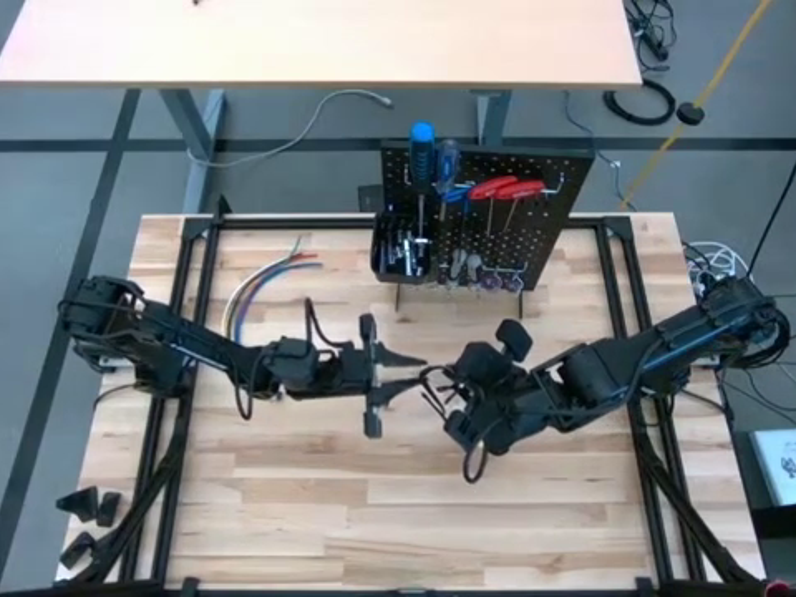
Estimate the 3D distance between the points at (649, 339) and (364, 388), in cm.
38.7
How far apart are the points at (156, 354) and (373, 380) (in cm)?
37.3
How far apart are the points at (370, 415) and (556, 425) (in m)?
0.257
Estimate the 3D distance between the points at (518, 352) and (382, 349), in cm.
19.6
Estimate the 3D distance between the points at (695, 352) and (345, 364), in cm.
51.9
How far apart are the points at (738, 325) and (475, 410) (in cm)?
32.7
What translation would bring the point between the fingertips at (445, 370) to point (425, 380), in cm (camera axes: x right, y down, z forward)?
-3.1, 1.3, -1.2
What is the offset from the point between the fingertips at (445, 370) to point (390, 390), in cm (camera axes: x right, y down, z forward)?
-8.2, 2.6, -2.4
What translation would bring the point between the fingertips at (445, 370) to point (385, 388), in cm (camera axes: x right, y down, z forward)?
-8.9, 2.2, -2.9
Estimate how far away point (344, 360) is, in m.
0.721
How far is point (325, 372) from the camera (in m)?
0.776
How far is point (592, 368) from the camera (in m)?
0.586
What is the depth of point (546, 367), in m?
0.616
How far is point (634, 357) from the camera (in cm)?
59.4
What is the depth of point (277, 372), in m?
0.707
